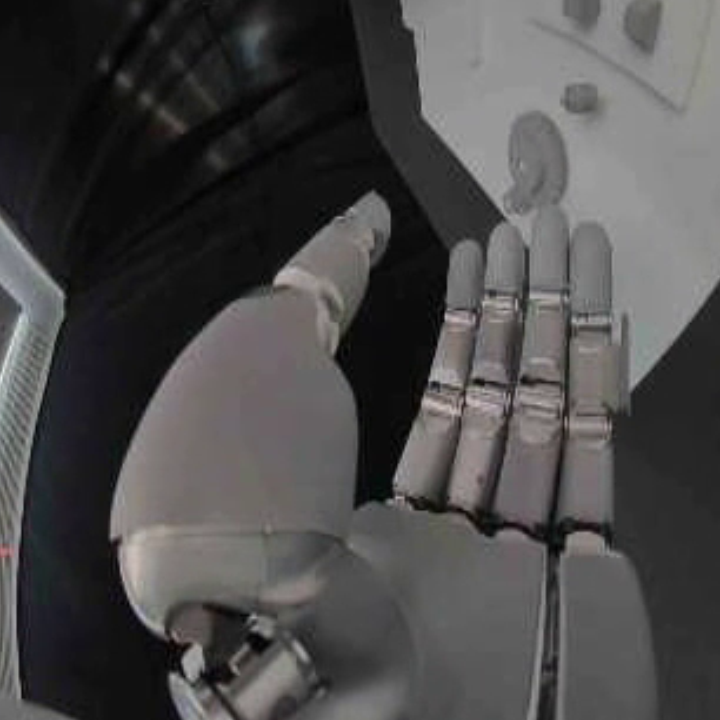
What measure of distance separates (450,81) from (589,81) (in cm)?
16.5

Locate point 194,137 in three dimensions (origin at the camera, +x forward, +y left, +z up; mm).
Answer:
(1052, 665, 683)

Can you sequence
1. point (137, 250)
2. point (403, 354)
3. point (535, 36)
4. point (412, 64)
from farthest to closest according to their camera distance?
point (137, 250)
point (403, 354)
point (412, 64)
point (535, 36)

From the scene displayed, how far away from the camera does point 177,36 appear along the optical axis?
2.549 feet

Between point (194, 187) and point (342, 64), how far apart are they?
0.74 m

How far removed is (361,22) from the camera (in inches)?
15.96

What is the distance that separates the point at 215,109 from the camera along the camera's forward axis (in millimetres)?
996

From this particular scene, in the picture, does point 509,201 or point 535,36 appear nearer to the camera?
point 535,36

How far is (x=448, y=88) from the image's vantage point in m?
0.26

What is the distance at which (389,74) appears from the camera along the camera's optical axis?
0.39 m

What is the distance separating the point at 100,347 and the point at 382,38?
1.39 m

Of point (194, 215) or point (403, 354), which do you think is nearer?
point (403, 354)

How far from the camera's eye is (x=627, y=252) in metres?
0.14

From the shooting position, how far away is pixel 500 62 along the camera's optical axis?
0.576ft

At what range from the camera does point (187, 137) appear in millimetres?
1045

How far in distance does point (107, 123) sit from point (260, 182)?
0.69 metres

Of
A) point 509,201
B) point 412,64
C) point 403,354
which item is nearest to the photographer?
point 509,201

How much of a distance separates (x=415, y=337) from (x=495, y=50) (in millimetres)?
572

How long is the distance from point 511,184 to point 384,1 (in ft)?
0.88

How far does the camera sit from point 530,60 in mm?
147

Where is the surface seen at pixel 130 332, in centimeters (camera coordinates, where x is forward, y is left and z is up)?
(106.4, 88.2, 6.6)

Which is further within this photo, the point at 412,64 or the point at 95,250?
the point at 95,250

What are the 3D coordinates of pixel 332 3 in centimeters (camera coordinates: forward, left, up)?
(80.2, 10.4, 93.8)
